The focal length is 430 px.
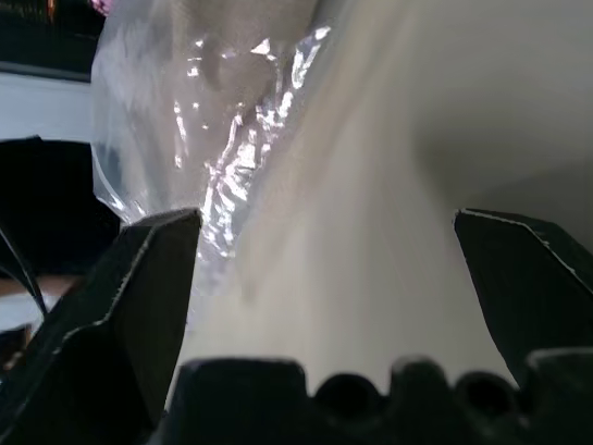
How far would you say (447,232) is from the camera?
4.16 inches

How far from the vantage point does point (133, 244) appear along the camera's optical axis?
71mm

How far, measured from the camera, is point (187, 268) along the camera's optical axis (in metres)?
0.093

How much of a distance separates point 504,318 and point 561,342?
17 mm

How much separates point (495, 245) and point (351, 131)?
0.064m

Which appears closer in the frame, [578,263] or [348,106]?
[578,263]

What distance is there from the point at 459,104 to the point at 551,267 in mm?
47

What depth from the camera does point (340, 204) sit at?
142mm

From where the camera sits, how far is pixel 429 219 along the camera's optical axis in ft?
0.362

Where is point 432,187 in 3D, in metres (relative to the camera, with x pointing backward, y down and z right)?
(-0.109, -0.009, 0.035)

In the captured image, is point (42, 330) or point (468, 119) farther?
point (468, 119)

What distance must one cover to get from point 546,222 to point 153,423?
0.243 ft

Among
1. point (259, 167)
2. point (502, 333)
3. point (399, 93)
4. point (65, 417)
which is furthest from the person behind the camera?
point (259, 167)

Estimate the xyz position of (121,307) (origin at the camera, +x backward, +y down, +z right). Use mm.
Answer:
(-60, 12, -24)

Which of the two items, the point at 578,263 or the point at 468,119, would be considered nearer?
the point at 578,263

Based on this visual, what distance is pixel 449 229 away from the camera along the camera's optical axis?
0.105 m

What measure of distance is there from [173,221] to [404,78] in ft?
0.239

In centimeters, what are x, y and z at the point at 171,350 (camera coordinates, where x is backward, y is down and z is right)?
(-7.9, 2.3, -2.3)

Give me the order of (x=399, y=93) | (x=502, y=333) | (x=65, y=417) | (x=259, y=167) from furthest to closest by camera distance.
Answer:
(x=259, y=167) > (x=399, y=93) > (x=502, y=333) > (x=65, y=417)

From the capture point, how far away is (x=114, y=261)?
67 millimetres

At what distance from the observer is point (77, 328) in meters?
0.056

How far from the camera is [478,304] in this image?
100 mm

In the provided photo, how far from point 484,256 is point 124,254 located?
0.222 ft
